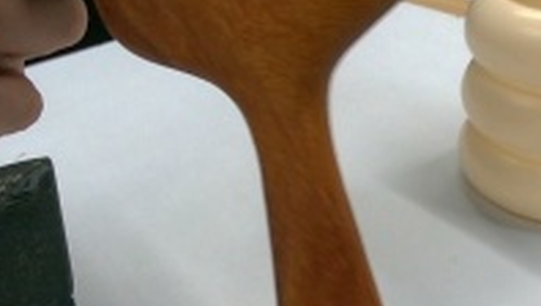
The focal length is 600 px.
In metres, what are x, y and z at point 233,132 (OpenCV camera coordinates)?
(-0.023, -0.013, 0.388)

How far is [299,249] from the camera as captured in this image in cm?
12.7

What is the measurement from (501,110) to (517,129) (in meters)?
0.011

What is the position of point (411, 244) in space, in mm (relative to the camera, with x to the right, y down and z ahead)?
(66, 43, 273)

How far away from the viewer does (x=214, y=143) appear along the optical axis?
37.9cm

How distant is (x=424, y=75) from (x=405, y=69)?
1.6cm

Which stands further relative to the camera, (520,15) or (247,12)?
(520,15)

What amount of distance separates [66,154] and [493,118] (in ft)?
0.858

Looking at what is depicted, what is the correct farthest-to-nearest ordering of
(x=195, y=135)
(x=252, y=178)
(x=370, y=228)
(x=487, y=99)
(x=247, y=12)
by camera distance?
(x=195, y=135) → (x=252, y=178) → (x=370, y=228) → (x=487, y=99) → (x=247, y=12)

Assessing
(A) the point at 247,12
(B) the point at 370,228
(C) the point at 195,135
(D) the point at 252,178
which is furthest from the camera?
(C) the point at 195,135

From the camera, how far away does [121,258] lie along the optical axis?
0.293 metres

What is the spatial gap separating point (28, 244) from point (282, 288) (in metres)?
0.064

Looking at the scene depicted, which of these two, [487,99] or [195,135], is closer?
[487,99]

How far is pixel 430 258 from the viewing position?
0.264m

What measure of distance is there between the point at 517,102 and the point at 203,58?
0.564ft

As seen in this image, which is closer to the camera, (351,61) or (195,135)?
(195,135)

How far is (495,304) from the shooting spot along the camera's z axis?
9.24 inches

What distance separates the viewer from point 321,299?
127 mm

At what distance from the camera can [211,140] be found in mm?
381

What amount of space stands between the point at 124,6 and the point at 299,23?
4.0 centimetres

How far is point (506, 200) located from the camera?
27.4 cm

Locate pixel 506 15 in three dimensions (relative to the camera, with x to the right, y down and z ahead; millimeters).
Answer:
(99, -58, 244)

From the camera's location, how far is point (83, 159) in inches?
14.94
